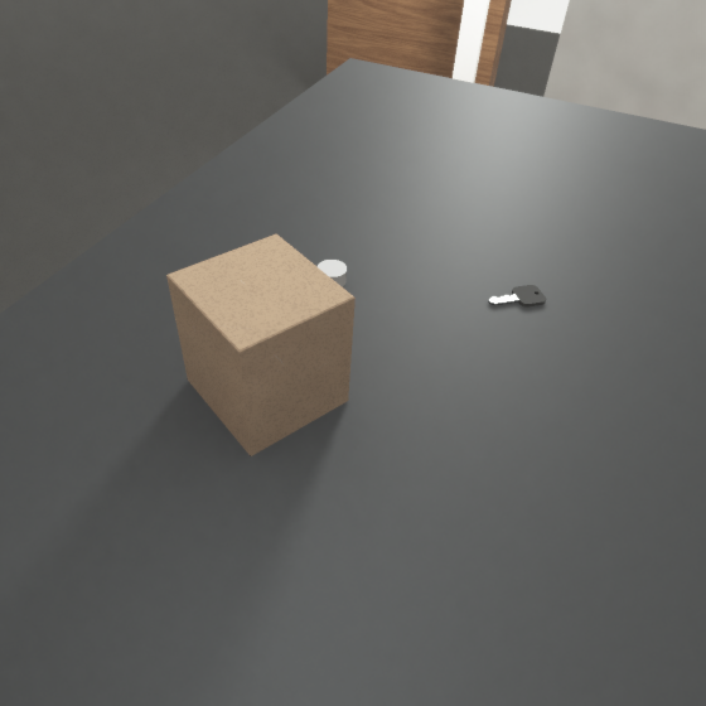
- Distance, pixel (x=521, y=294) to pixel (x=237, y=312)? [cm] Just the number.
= 27
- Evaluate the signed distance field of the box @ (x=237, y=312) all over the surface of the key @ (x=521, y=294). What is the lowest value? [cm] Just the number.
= 16
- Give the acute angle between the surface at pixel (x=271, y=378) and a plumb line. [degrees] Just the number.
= 0
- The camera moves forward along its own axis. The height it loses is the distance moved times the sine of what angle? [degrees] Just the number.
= 44
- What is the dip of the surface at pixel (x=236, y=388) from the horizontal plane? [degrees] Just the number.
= 90
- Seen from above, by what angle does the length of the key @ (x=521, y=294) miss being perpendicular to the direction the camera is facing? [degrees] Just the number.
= 16
